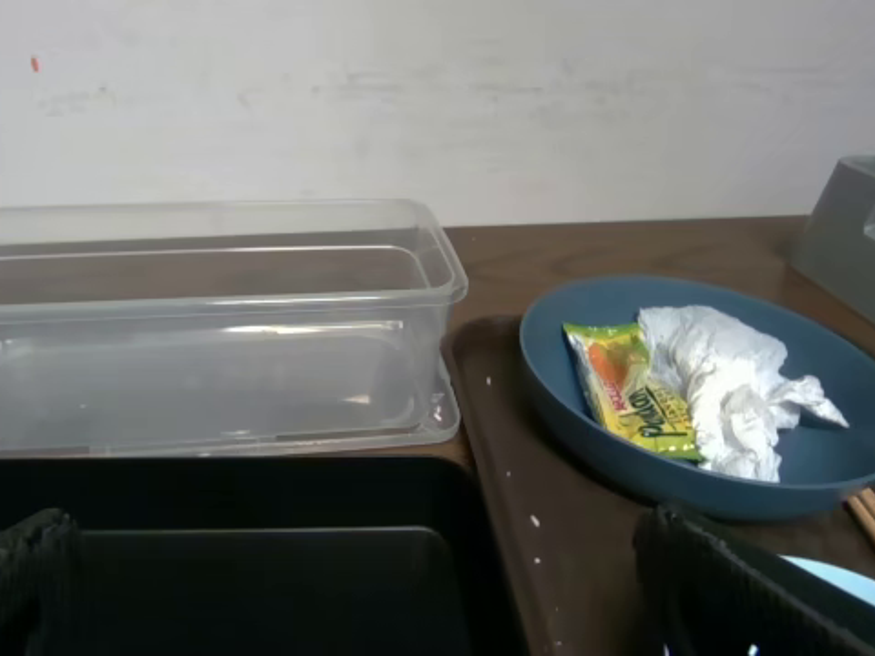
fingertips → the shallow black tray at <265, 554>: 0.207 metres
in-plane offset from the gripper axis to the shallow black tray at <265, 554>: 0.043 metres to the left, 0.150 metres down
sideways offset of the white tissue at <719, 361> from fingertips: 0.220 metres to the right
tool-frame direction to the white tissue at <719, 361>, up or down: down
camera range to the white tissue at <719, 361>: 0.356 metres
